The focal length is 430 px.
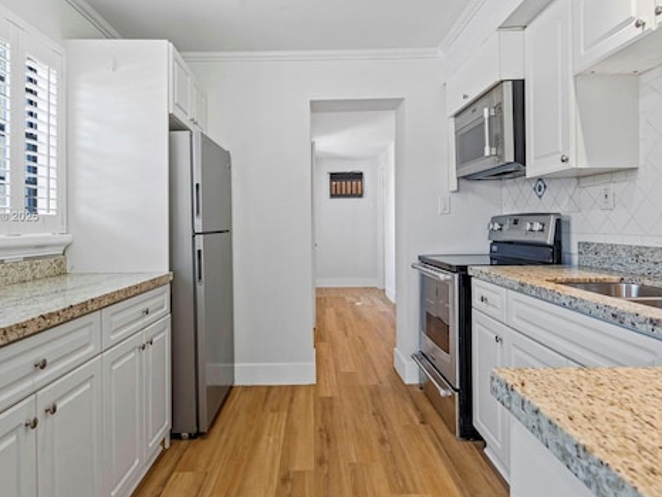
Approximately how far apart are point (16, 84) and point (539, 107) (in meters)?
2.43

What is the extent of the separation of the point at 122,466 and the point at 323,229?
234 inches

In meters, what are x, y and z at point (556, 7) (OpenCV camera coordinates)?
(1.00, -1.08, 1.91)

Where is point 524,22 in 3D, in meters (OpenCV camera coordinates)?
(0.98, -1.15, 2.16)

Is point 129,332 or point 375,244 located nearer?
point 129,332

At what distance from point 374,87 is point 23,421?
9.17 feet

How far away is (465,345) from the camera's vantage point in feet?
7.70

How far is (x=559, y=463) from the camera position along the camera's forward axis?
54cm

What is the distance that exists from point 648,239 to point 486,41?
1284 mm

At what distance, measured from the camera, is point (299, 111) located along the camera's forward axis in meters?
3.08

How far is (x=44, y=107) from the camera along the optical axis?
6.64 feet

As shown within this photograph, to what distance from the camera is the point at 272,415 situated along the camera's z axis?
2.65m

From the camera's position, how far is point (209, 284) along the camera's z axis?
2.41 meters

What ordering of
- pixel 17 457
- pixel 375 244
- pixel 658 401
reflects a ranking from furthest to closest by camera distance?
pixel 375 244
pixel 17 457
pixel 658 401

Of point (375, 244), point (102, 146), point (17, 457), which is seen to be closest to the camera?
point (17, 457)

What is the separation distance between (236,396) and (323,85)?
226 cm

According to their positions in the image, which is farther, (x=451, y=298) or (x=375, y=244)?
(x=375, y=244)

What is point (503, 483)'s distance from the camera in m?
1.98

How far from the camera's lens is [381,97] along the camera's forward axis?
3.11 meters

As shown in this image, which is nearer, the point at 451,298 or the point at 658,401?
the point at 658,401

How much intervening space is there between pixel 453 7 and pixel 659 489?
270 centimetres

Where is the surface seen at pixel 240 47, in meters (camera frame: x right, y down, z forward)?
(-0.64, -1.42, 2.93)

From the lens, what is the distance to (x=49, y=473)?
1249mm
